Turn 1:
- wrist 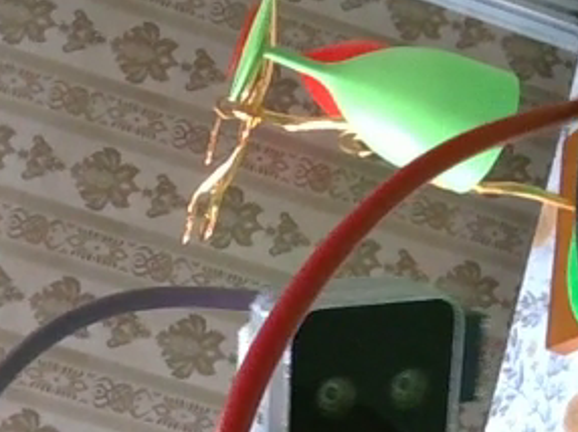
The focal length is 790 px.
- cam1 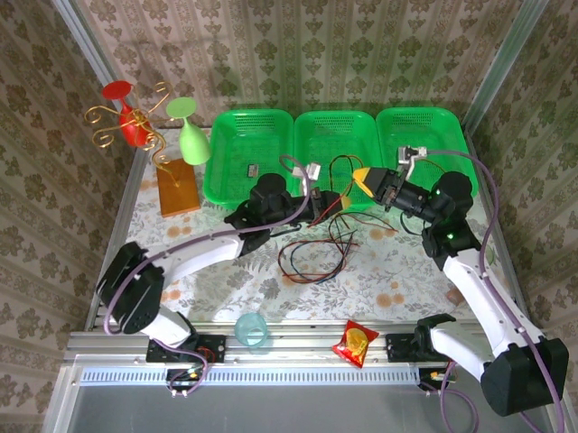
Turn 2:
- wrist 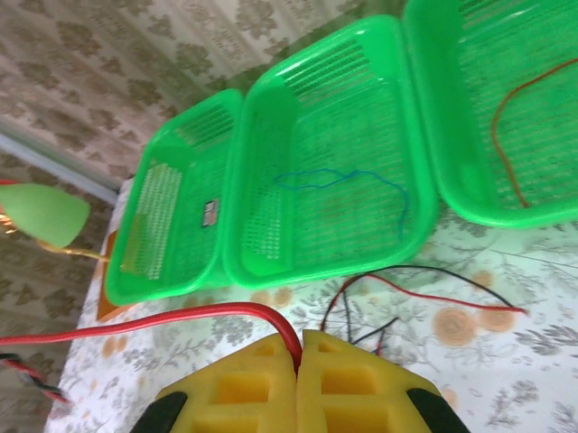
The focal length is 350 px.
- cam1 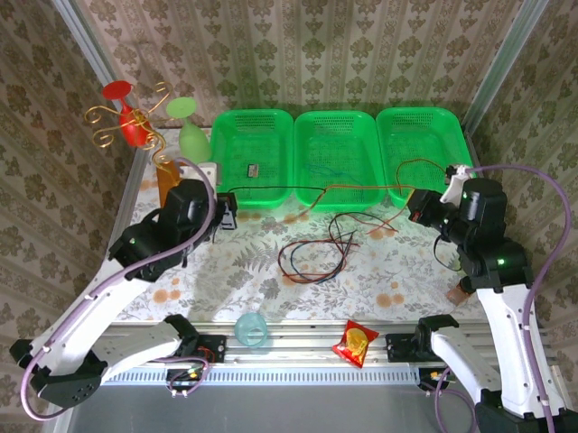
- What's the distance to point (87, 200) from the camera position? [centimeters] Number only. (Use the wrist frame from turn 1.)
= 80.3
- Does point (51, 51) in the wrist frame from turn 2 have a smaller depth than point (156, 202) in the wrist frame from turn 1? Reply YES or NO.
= YES
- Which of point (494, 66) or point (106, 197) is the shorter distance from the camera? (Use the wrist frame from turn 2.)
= point (494, 66)
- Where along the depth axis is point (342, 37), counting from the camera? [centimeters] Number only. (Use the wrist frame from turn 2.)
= 51.3
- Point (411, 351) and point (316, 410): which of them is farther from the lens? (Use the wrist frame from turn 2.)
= point (411, 351)
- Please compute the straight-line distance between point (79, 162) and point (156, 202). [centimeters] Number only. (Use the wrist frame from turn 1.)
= 9.0
